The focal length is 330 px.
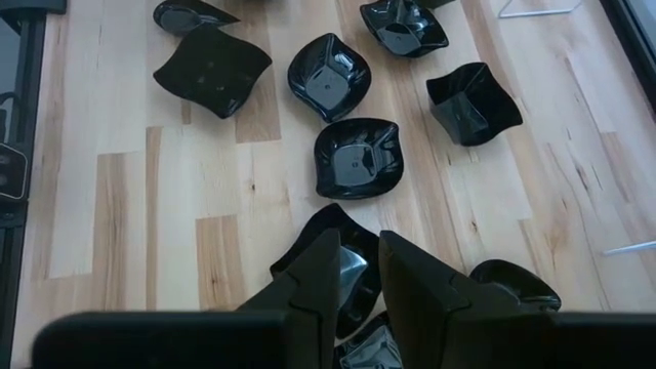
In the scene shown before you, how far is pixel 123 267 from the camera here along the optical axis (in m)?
0.289

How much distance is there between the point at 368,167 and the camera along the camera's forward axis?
32.1 centimetres

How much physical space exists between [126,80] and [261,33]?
15.2cm

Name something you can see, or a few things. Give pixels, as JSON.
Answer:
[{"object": "black dish", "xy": [346, 243]}]

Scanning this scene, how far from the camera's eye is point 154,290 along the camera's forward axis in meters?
0.287

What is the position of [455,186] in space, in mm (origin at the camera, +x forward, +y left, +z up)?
(354, -137, 1)

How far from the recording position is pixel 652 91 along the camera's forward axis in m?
0.427

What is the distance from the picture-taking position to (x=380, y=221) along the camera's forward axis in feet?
1.089

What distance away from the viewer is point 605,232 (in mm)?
361

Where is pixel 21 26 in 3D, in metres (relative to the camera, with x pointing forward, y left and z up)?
(0.340, 0.317, 0.166)

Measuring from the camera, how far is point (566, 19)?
451 mm

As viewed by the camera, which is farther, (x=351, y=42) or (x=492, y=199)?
(x=351, y=42)

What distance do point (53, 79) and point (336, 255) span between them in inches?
15.26

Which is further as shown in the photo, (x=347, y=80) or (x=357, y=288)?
(x=347, y=80)

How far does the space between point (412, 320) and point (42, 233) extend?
1.129 ft

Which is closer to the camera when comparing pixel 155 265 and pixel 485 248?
pixel 155 265

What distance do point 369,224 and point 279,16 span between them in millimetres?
263

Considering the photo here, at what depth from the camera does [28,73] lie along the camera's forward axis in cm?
32.7
